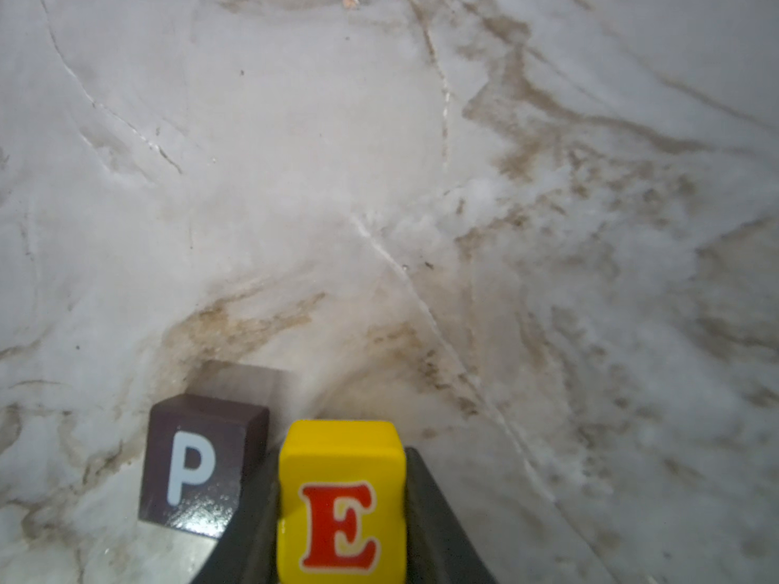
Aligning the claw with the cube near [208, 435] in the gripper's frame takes 1.4 in left and 0.3 in up.
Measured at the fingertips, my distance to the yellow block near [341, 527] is 0.7 in.
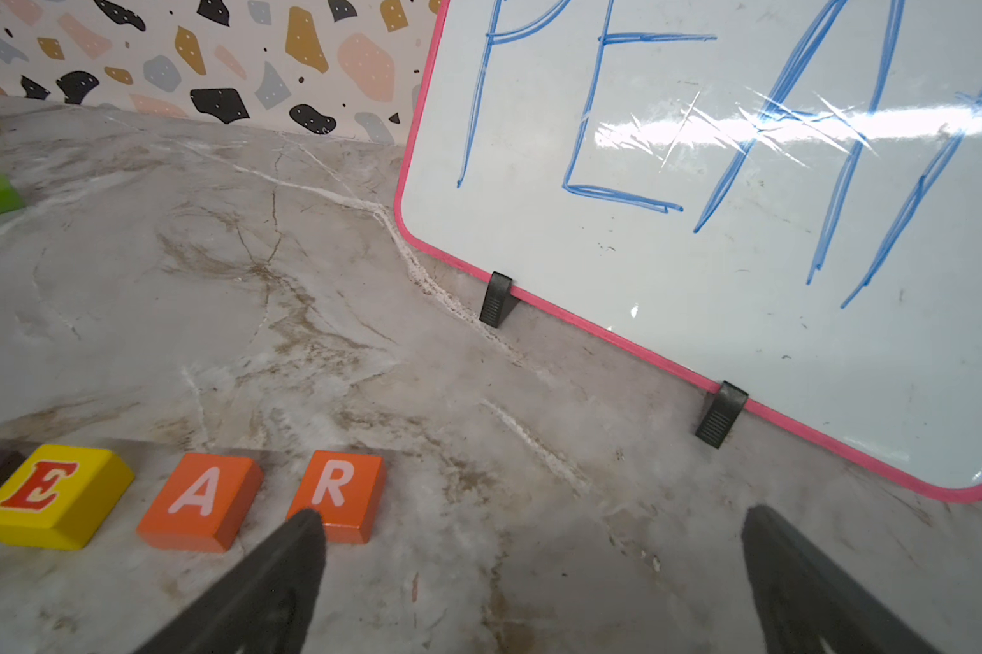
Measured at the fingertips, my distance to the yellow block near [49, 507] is 7.5 in.
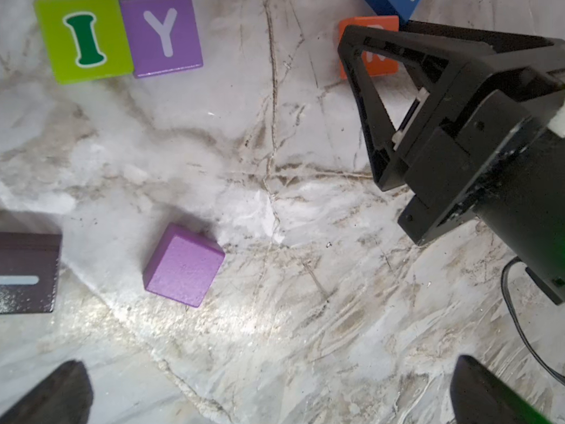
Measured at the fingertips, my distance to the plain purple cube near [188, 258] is 3.6 in.
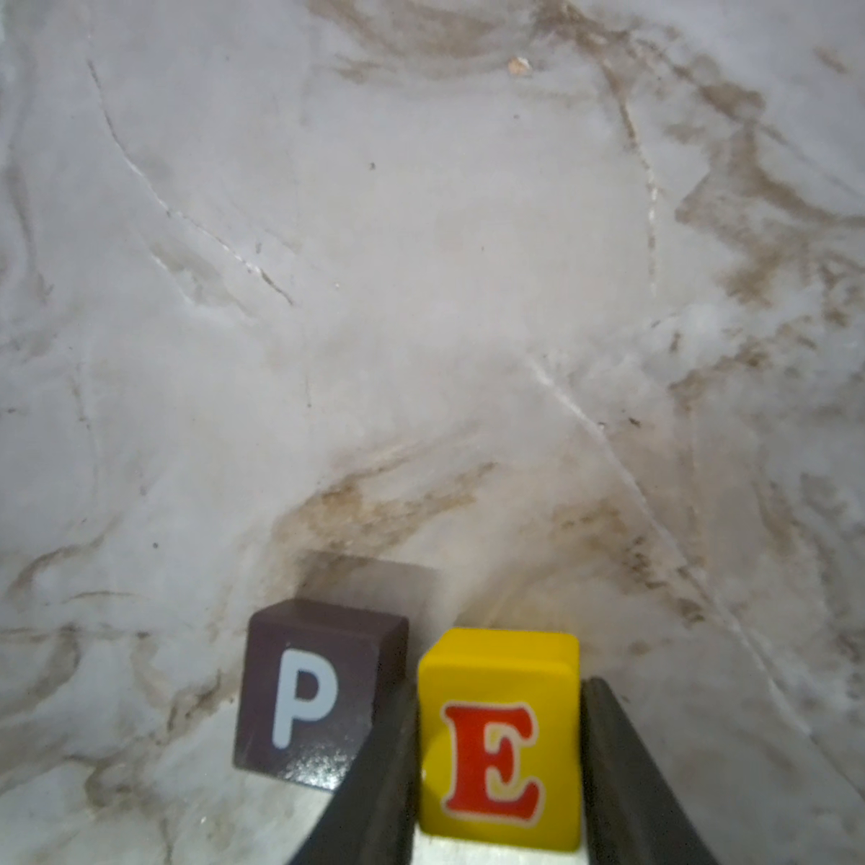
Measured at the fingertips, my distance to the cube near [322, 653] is 1.5 in.
